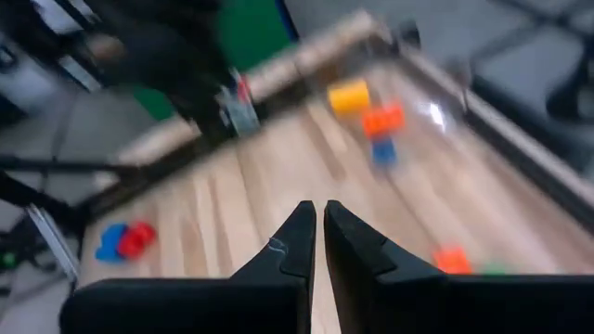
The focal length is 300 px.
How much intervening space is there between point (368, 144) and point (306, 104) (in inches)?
6.74

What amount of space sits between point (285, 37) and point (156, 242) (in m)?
1.232

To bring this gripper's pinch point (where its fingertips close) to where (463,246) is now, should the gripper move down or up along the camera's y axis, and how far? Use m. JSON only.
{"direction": "down", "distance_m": 0.079}

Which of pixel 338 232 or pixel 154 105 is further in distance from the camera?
pixel 154 105

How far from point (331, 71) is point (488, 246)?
1.366 feet

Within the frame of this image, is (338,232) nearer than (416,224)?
Yes

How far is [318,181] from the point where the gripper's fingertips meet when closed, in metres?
0.379

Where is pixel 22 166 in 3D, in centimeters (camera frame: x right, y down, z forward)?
(-46.8, 0.4, 51.1)

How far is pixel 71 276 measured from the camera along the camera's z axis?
576 mm

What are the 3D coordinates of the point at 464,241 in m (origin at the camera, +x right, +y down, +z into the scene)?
(0.201, 0.092, 0.357)

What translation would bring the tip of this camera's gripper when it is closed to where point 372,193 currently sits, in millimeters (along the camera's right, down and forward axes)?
(101, 24, 330)

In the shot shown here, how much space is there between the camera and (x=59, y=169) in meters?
0.536

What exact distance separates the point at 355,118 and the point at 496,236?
279 mm

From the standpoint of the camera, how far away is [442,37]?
1756mm

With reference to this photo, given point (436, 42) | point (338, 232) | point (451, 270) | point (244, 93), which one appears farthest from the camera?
point (436, 42)

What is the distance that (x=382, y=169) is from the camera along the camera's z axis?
45.4 centimetres

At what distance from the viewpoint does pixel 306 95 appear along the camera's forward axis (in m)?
0.606

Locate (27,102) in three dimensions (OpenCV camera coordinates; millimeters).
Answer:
(-3402, -784, 3778)

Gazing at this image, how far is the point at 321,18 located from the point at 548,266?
246.5 cm

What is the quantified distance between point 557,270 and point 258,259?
0.381 meters

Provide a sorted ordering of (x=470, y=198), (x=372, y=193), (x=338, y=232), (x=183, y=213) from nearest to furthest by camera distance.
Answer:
(x=338, y=232) < (x=470, y=198) < (x=372, y=193) < (x=183, y=213)

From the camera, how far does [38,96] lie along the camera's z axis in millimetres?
3833

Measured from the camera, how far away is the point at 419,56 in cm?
54.1

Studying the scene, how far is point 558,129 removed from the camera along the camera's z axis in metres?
0.700

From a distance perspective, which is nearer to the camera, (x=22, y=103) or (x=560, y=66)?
(x=560, y=66)

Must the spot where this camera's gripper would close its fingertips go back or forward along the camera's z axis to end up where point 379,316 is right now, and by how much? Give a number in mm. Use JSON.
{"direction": "back", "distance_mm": 51}

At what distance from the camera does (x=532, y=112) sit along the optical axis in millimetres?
747
